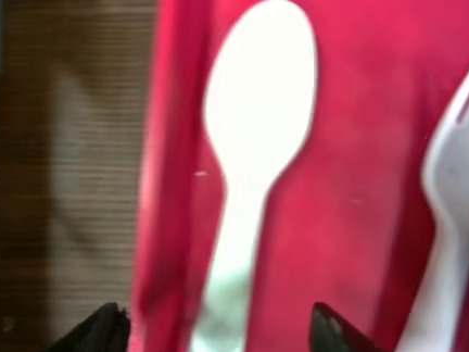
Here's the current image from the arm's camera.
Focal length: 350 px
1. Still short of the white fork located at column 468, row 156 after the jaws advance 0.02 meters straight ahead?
Yes
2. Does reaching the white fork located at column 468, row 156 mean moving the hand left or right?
Right
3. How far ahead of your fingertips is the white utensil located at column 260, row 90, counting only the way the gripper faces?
0.05 meters
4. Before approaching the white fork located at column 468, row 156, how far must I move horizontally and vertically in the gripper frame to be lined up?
Right 0.08 meters, then up 0.03 meters
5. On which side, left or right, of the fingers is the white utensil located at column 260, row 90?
Right
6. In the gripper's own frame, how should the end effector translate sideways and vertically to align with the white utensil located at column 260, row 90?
Right 0.01 meters, then up 0.05 meters
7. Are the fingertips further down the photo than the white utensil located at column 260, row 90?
Yes
